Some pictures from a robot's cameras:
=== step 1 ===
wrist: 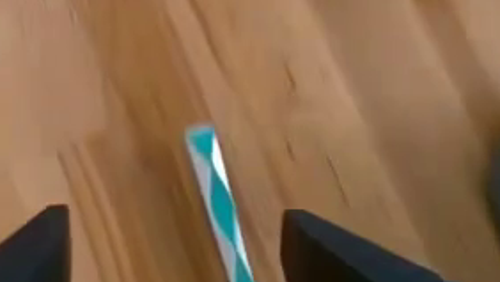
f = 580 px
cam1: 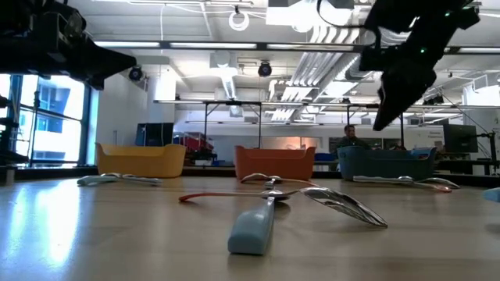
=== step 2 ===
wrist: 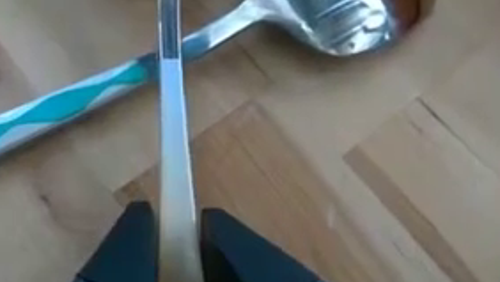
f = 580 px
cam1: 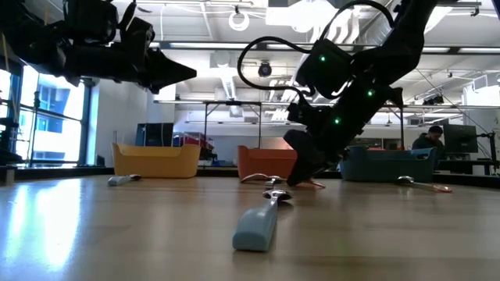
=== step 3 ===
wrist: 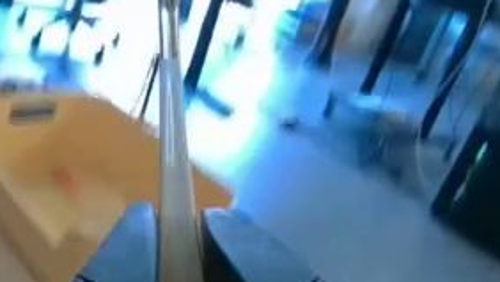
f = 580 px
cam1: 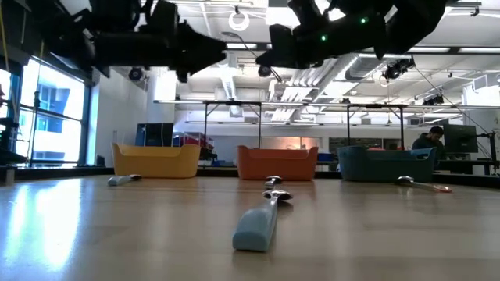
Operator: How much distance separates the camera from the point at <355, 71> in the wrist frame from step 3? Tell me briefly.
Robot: The depth is 464.4 cm.
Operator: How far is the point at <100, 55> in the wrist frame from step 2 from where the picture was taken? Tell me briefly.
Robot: It's roughly 12.1 cm from the lens.
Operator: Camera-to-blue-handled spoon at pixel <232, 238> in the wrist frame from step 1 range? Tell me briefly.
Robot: 21.0 cm.
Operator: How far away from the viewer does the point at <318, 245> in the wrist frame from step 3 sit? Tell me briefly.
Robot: Close to 232.9 cm.
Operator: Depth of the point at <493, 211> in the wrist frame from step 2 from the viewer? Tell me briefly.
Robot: 12.9 cm from the camera.
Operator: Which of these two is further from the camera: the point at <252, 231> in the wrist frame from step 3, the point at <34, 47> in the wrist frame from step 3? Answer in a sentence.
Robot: The point at <34, 47> in the wrist frame from step 3 is deeper.
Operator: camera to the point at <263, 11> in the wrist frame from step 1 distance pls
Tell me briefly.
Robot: 22.8 cm or so.
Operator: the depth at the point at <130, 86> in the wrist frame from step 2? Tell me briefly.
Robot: It's roughly 11.6 cm from the lens.
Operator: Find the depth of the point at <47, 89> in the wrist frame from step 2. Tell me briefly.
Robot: About 11.6 cm.
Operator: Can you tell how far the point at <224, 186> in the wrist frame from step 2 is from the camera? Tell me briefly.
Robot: Roughly 11.7 cm.
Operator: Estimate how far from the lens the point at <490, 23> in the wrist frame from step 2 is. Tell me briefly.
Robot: 14.7 cm from the camera.
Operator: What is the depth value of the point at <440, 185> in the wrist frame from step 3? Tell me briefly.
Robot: Roughly 324.6 cm from the viewpoint.
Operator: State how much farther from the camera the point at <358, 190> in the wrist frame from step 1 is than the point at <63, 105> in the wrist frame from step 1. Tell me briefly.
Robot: Depth difference is 3.0 cm.
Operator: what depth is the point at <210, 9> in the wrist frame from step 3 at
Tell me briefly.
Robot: Approximately 330.0 cm.
